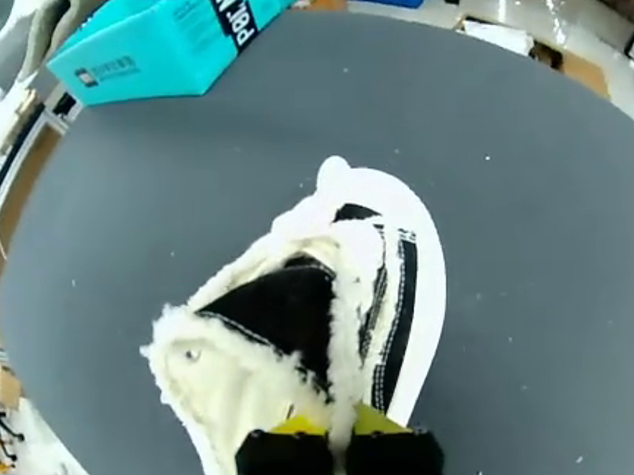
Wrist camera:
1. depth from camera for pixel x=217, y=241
About 260 mm.
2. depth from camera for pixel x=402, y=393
About 176 mm.
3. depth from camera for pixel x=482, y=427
About 165 mm.
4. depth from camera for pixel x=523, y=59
About 296 mm.
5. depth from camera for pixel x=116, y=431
About 210 mm.
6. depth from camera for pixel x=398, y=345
About 180 mm.
